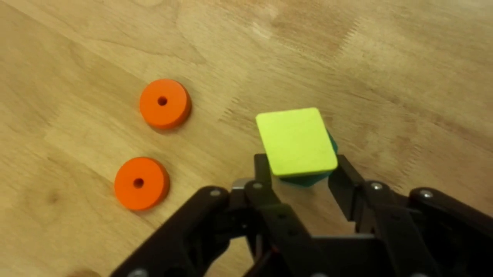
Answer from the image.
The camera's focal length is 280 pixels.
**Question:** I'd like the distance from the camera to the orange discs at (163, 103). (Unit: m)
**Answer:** About 0.211 m

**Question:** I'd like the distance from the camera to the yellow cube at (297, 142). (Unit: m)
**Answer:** About 0.151 m

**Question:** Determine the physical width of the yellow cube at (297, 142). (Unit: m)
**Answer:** About 0.035 m

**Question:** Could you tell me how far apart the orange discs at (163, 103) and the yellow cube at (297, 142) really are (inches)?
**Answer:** About 4.4 in

